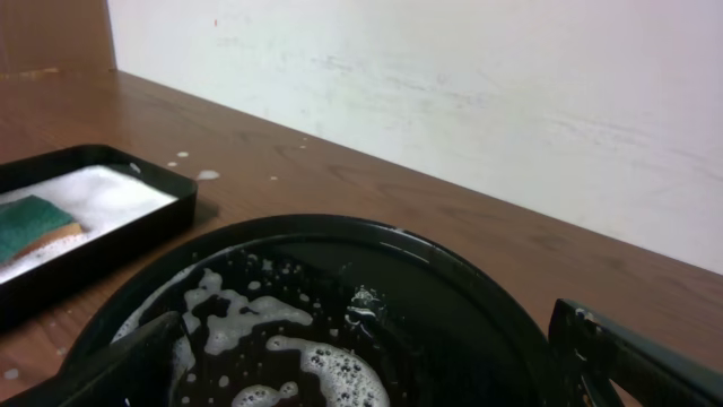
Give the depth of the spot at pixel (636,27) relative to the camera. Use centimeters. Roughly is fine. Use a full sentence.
Along the camera's viewing axis, the spot at pixel (636,27) is 45cm out.

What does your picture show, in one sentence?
It shows a soapy black plate between gripper fingers, with a tray of suds and a sponge beside it on a brown table.

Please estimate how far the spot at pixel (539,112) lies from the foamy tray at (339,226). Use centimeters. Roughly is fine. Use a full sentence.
distance from the spot at pixel (539,112) to the foamy tray at (339,226) is roughly 34cm

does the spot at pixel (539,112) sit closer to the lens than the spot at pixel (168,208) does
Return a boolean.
False

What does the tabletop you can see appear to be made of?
It seems to be made of wood or a wood-look laminate.

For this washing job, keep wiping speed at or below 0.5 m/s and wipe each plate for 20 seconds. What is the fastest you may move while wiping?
The limit is 0.5 m/s.

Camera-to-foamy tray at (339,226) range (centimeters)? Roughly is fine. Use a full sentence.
By my estimate, the foamy tray at (339,226) is 43cm from the camera.

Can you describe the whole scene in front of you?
A round black plate with patches of soapy foam on it sits between the dark gripper fingers at the bottom of the view. To the left, a black rectangular tray holds white suds and a green and tan sponge. Both are over a brown tabletop with a few drops of foam on it, and a pale wall runs along behind.

